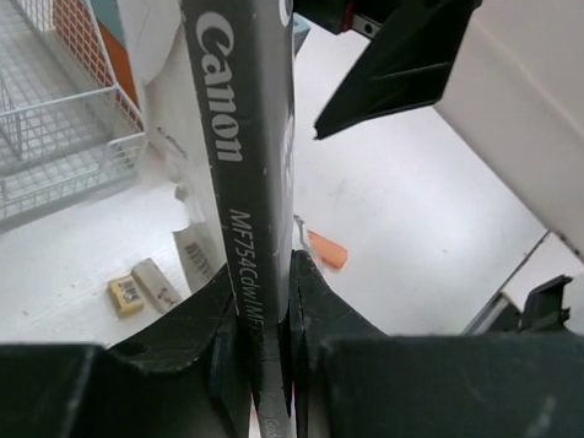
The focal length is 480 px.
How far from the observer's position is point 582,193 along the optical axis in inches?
28.33

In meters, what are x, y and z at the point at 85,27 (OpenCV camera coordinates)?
(-0.229, -0.212, 0.522)

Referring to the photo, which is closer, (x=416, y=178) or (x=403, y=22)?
(x=403, y=22)

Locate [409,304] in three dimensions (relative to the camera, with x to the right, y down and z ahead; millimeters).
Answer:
(139, 102, 574)

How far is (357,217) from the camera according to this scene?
61.3 cm

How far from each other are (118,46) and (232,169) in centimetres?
49.2

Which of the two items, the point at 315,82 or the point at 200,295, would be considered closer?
the point at 200,295

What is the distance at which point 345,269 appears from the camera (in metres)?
0.563

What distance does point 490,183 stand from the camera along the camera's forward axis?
76.9 centimetres

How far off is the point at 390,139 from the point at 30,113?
48.2 cm

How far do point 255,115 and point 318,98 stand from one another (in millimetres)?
662

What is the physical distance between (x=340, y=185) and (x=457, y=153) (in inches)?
10.13

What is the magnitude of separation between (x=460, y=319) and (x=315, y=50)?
462 mm

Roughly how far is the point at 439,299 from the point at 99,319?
1.289 feet

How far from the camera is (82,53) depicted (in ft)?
1.810

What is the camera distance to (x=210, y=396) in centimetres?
6.8

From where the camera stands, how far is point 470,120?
0.791 meters

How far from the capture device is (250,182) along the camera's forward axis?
73 mm

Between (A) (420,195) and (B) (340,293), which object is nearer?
(B) (340,293)

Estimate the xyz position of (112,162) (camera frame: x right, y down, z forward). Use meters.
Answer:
(-0.192, -0.060, 0.509)

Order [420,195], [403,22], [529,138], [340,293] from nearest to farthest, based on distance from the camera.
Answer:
[403,22] → [340,293] → [420,195] → [529,138]

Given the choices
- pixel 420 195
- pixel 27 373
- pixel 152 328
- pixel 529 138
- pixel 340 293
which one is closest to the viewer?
pixel 27 373

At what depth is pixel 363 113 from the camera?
0.778 ft
